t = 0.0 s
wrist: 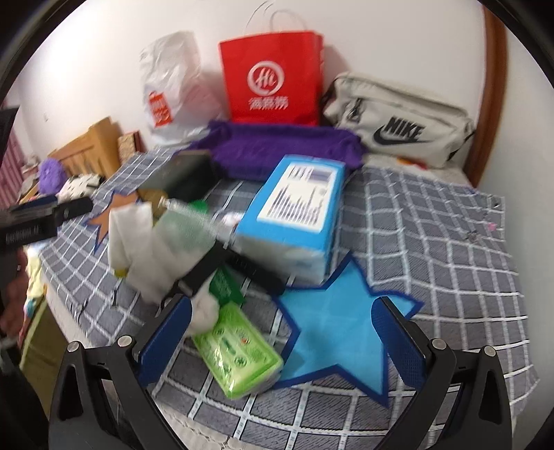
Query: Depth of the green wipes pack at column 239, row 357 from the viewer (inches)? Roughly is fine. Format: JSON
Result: {"value_in": 6}
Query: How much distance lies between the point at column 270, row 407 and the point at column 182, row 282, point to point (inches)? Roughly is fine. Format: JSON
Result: {"value_in": 5}
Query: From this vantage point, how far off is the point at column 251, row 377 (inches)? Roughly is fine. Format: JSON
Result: {"value_in": 5}
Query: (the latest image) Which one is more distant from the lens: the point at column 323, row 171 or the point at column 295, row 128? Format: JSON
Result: {"value": "point at column 295, row 128"}
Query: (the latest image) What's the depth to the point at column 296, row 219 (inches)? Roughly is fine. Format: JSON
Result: {"value_in": 8}
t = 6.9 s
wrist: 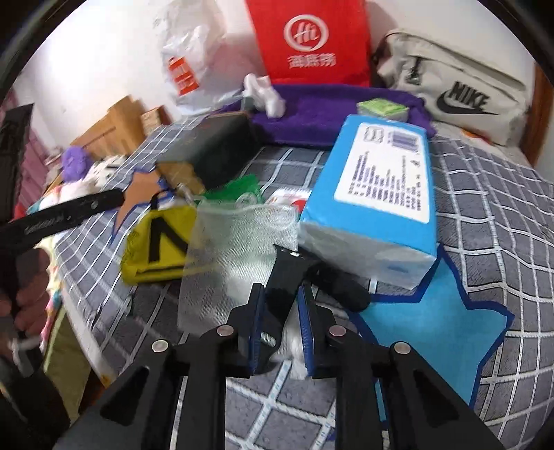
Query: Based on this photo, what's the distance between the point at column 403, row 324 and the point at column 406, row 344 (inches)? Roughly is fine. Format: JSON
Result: {"value_in": 3}
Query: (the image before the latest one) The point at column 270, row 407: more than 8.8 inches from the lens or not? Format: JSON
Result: {"value": false}
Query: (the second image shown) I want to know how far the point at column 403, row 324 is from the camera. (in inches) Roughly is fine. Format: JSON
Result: {"value_in": 5}
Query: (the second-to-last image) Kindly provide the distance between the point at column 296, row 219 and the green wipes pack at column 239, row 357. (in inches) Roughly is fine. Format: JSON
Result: {"value_in": 5}
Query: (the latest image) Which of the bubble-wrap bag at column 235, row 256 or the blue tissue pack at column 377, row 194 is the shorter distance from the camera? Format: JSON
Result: {"value": "blue tissue pack"}
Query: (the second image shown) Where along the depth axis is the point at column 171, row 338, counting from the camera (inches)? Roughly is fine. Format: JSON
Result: {"value_in": 6}
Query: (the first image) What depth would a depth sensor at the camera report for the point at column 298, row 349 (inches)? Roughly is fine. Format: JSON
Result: {"value_in": 7}
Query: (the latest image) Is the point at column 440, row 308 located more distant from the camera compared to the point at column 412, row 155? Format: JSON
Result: {"value": false}
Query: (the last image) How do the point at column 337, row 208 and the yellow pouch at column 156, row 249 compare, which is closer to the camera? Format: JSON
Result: {"value": "point at column 337, row 208"}
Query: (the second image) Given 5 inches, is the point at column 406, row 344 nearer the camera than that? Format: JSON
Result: {"value": true}
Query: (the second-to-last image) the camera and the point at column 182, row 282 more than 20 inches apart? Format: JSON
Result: {"value": false}
